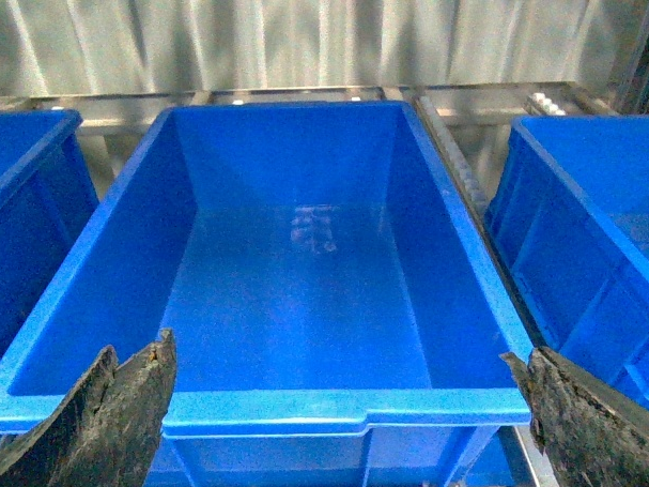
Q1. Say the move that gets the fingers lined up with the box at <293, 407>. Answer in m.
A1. 0.020 metres to the left and 0.129 metres down, then it's aligned.

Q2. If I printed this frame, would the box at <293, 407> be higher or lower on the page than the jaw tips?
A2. In the frame, the box at <293, 407> appears lower than the jaw tips.

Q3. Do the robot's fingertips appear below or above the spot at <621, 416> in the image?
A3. The robot's fingertips appear above the spot at <621, 416> in the image.

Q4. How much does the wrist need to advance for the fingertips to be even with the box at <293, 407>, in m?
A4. About 0.098 metres along the axis.

